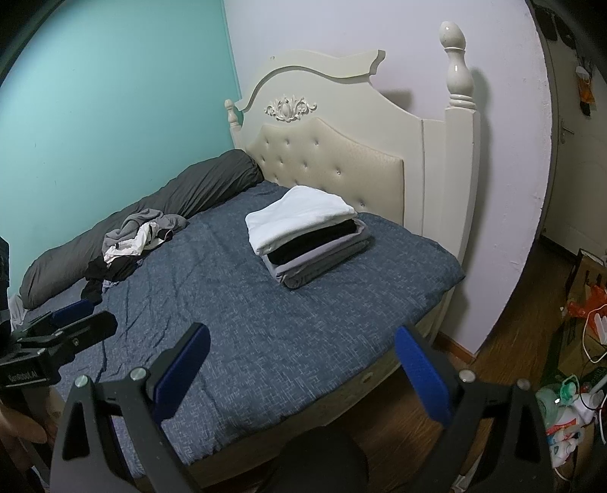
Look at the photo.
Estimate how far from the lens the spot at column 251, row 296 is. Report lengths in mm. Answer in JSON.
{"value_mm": 589}
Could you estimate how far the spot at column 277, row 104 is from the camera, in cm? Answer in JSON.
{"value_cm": 90.2}
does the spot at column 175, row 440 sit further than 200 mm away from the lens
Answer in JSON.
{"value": true}
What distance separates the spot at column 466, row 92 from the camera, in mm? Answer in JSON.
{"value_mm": 299}
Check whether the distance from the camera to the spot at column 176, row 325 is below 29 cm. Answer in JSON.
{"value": false}
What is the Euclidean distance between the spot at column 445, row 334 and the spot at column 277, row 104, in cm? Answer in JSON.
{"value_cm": 124.7}
